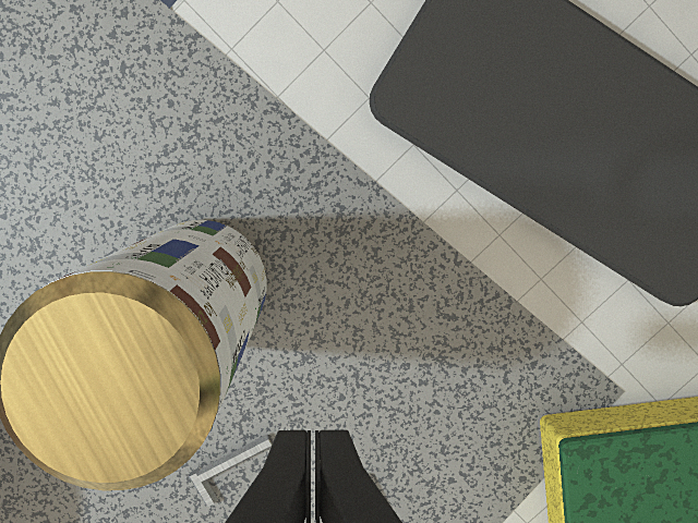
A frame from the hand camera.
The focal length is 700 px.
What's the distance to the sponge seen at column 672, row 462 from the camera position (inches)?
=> 10.8 inches or so.
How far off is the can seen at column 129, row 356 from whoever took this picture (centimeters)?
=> The camera is 15.6 centimeters from the can seen at column 129, row 356.
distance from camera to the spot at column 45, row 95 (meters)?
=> It's about 0.276 meters away.
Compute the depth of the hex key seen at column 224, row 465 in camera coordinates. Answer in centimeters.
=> It's about 29.6 centimeters away.
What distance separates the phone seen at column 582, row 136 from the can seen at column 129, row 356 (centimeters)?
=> approx 19.9 centimeters
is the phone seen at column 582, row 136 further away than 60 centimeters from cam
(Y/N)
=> N
